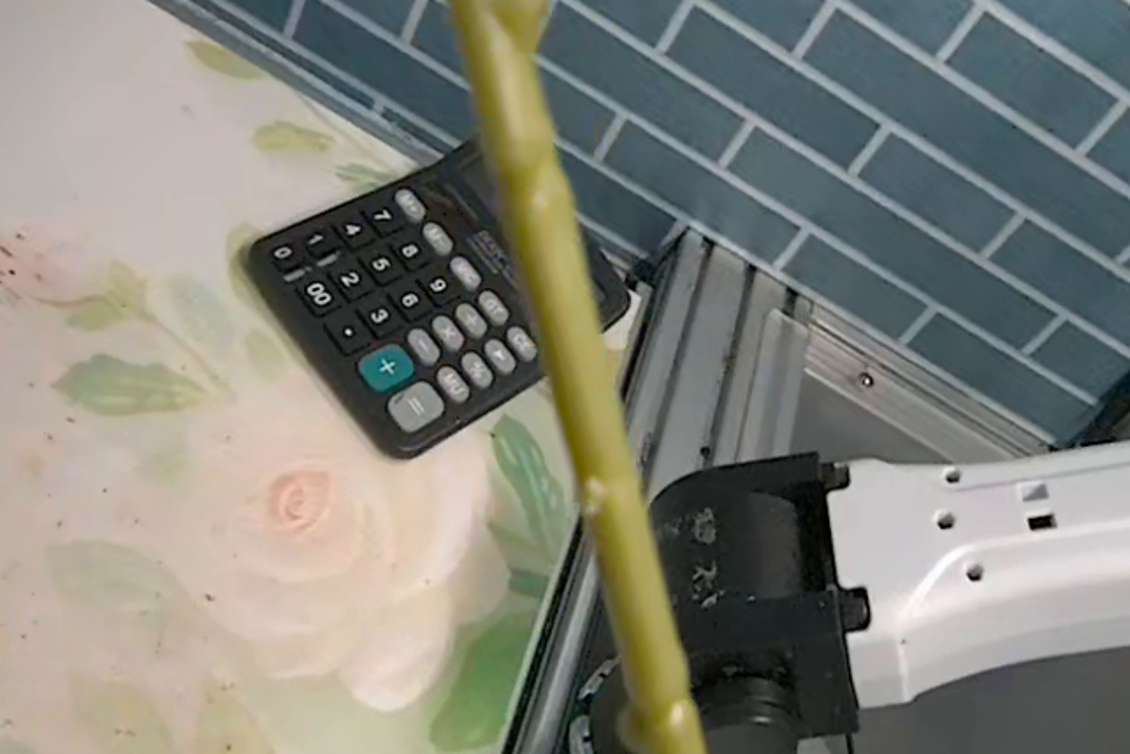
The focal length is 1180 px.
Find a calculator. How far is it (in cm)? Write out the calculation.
Position in the image: (391, 285)
Edges: (359, 196), (465, 426)
Size in pixels = √((465 - 359)² + (426 - 196)²) = 253 px
Real size ≈ 12.0 cm
Depth = focal length × real size / size in pixels = 1180 × 12.0 / 253 = 56.0 cm
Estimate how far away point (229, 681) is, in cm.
42.2
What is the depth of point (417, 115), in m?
0.710
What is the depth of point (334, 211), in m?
0.562
